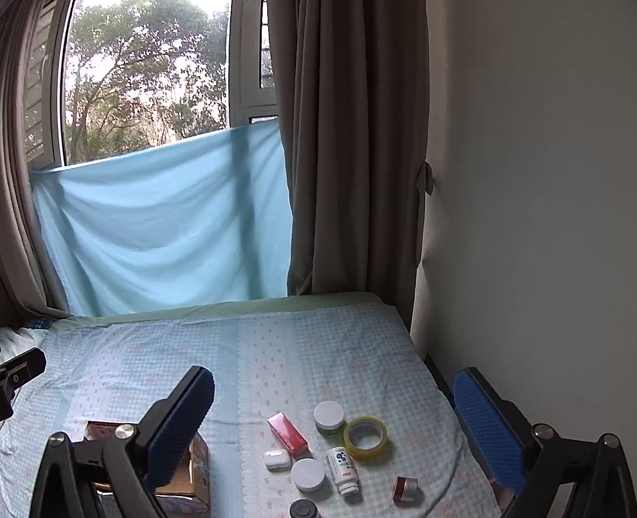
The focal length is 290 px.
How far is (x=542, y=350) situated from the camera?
457 mm

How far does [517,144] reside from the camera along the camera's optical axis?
490 millimetres

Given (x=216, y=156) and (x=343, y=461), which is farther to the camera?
(x=216, y=156)

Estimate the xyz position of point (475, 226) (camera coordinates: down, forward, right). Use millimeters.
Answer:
(-99, 694, 429)

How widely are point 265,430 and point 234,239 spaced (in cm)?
78.2

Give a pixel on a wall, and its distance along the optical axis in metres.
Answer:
(563, 204), 0.394 metres

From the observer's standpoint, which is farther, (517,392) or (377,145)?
(377,145)

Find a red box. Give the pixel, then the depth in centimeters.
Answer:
(288,432), 53.4 centimeters

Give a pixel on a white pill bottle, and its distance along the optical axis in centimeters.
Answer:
[343,469], 44.9 centimeters

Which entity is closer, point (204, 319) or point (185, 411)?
point (185, 411)

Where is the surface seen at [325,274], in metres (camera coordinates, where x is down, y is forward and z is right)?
(0.057, 1.040, 0.027)

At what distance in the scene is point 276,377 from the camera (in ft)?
2.365

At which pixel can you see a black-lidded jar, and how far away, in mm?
[304, 513], 365 mm

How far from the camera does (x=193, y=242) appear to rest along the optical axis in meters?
1.119

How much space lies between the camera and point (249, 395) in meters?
0.666

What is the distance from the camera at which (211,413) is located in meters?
0.610

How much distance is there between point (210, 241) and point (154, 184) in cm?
34.6

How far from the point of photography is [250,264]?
121.1 cm

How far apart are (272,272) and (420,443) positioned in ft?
3.026

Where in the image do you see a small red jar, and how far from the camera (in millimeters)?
(405, 489), 391 millimeters

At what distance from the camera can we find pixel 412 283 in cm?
104.6

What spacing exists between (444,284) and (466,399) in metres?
0.866

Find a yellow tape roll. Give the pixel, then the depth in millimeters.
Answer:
(366,437), 549 millimeters
